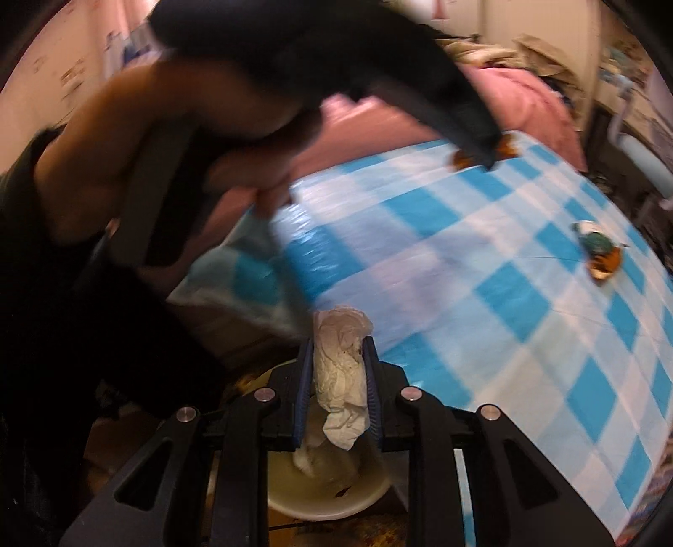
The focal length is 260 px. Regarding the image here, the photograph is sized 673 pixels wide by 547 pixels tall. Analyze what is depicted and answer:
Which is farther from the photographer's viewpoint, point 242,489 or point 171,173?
point 171,173

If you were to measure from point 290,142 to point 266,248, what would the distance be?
8.18 inches

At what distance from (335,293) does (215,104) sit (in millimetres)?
136

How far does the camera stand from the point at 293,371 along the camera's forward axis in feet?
0.30

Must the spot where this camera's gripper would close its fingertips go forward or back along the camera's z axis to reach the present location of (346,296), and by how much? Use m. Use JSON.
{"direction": "forward", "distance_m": 0.042}

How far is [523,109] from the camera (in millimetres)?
354

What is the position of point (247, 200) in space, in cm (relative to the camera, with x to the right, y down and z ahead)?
(-9.4, -8.9, 25.5)

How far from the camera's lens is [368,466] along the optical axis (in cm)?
34.2

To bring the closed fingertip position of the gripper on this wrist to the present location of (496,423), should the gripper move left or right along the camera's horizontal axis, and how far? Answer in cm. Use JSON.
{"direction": "right", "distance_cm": 4.6}

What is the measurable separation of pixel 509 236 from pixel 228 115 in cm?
23.8

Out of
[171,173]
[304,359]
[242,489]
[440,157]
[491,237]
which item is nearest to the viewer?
[242,489]

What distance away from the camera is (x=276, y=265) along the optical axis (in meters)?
0.30

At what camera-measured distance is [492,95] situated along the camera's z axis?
1.140 feet

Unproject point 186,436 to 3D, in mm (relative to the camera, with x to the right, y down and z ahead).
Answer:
(-41, 42, 53)

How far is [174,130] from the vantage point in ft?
0.21

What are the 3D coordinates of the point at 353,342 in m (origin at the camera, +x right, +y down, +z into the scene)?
(0.008, 0.027, 0.118)

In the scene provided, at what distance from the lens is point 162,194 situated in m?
0.08

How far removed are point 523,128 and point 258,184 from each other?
57.4 cm

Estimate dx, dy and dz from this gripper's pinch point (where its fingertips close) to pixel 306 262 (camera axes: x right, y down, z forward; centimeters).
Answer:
(-2.3, -5.2, 6.3)

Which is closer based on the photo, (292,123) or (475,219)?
(292,123)

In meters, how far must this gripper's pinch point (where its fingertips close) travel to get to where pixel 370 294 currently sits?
0.06

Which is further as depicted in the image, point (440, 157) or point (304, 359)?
point (440, 157)

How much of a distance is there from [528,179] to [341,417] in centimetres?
35.5

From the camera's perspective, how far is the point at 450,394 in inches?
5.10

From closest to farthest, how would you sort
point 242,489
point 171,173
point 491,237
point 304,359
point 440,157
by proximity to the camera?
point 242,489
point 171,173
point 304,359
point 491,237
point 440,157

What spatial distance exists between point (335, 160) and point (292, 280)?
153 mm

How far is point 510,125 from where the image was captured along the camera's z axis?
0.35m
